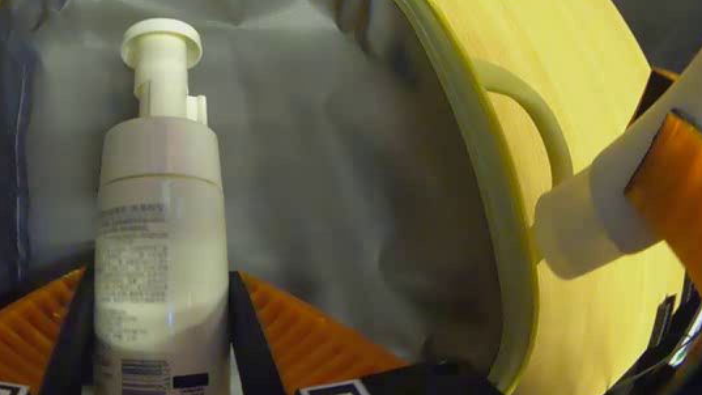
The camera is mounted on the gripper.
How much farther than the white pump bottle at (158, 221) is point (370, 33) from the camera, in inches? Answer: Roughly 4 inches
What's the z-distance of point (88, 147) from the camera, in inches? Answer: Roughly 6 inches
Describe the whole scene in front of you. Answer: Your orange and black gripper fingers are on either side of a white pump bottle with small printed text on it, over a grey, slightly shiny surface. To the right is a pale yellow-green rim with a looped handle, next to a light yellowish surface. Another orange and black gripper reaches in from the right edge, beside a pale cylindrical object.
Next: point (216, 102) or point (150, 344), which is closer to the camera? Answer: Point (150, 344)
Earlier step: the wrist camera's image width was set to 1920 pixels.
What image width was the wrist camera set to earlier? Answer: 1920 pixels
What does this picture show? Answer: It shows a white pump bottle between your orange gripper fingers, with a grey surface behind it and a pale yellow-green rim and looped handle to the right.
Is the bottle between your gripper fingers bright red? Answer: No, it's white.
